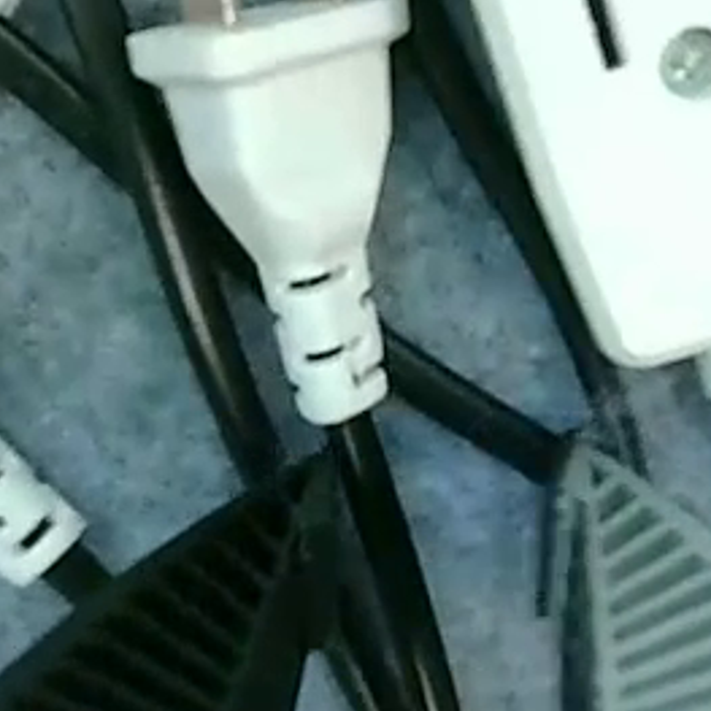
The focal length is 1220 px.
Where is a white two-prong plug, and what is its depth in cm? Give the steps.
Position in the image: (277, 87)
Opposite edges: (187, 158), (387, 61)
Span in pixels = sqrt((387 - 187)**2 + (158 - 61)**2) = 222 px
Real span ~ 2.1 cm
Distance from the camera = focal length * real span / span in pixels = 1220 * 2.1 / 222 = 11.5 cm
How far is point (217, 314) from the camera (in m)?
0.127
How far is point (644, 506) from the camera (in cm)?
11.4
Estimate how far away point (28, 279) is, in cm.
13.5
